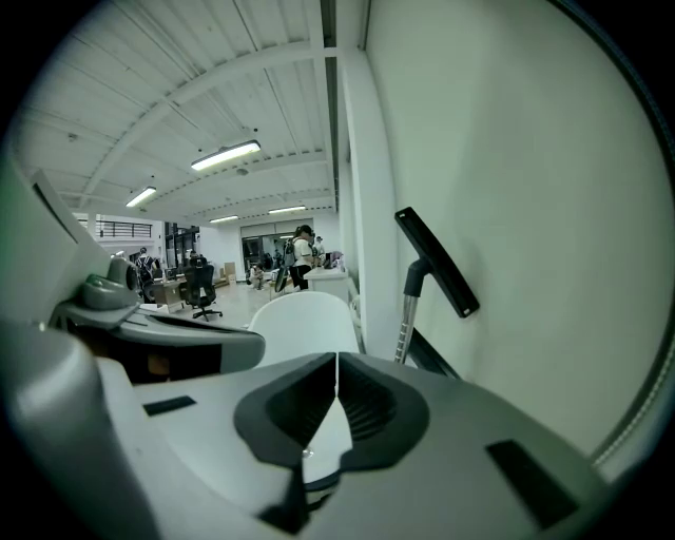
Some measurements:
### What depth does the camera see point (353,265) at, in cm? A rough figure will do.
About 262cm from the camera.

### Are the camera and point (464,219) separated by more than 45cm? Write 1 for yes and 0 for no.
0

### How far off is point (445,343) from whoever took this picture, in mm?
It's about 352mm away.

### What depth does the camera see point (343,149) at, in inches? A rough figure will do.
It's about 88in away.

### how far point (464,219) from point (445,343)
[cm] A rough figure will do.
Straight line: 31cm.

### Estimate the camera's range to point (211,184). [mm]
2813mm from the camera.

